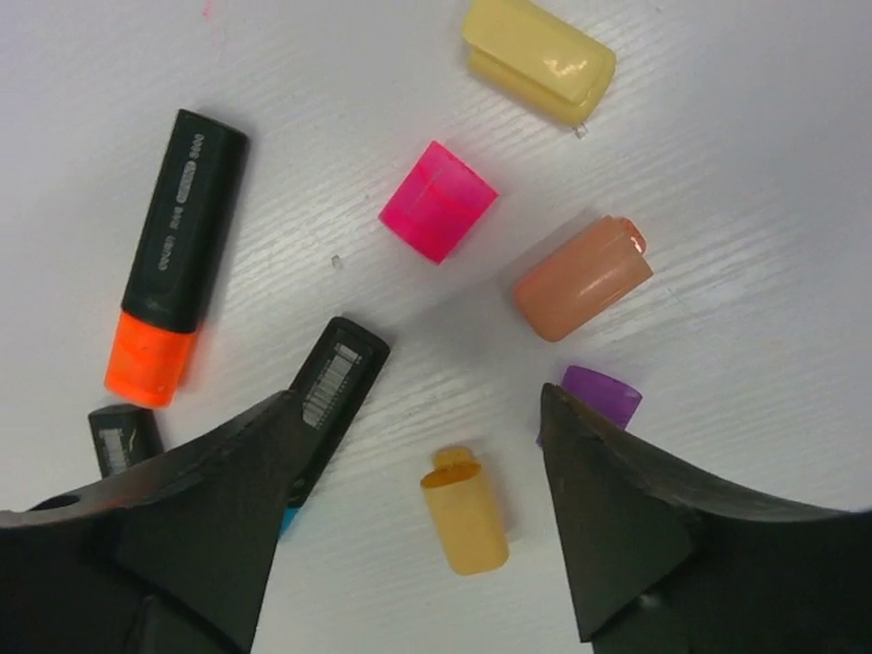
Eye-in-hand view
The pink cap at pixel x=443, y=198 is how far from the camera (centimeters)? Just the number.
16.9
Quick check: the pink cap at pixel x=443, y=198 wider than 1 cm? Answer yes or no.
yes
